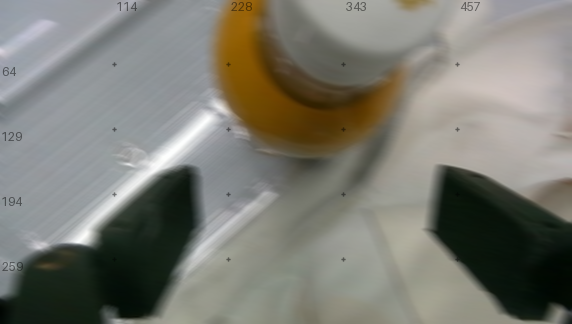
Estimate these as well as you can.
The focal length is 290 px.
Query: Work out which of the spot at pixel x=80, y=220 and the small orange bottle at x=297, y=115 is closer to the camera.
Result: the small orange bottle at x=297, y=115
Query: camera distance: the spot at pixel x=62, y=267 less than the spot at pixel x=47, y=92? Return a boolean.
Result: true
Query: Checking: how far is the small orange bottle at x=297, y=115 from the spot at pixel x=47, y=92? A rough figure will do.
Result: 8in
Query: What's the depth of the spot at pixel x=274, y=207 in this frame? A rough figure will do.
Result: 6in
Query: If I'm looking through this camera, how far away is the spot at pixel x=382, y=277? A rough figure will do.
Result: 9in
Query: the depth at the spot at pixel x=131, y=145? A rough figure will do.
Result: 8in
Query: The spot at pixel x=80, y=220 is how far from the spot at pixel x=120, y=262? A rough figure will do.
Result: 7in
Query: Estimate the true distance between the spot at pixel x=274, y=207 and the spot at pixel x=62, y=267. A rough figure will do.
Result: 4in
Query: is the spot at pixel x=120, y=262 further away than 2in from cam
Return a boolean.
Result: true
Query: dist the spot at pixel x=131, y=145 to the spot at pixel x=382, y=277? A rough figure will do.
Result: 8in
